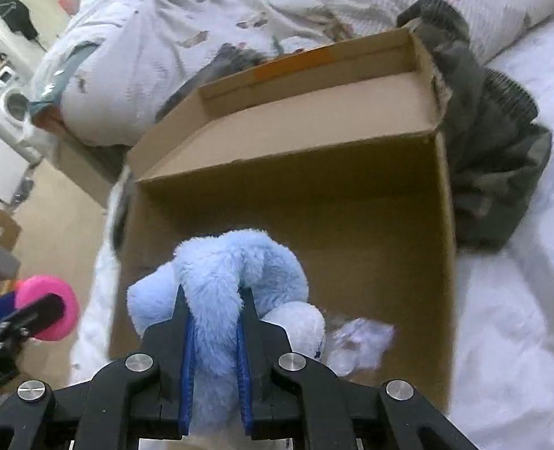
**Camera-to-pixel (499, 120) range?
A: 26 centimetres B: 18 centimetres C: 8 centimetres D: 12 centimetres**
A

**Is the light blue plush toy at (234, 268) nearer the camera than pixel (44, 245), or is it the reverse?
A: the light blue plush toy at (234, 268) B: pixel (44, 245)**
A

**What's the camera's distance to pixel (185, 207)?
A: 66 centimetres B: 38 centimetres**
B

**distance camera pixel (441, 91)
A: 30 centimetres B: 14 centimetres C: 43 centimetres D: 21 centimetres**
D

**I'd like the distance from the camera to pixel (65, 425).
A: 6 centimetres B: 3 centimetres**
A

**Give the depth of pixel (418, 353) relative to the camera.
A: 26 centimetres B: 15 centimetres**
A

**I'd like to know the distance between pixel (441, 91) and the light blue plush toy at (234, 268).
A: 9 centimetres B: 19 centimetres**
B

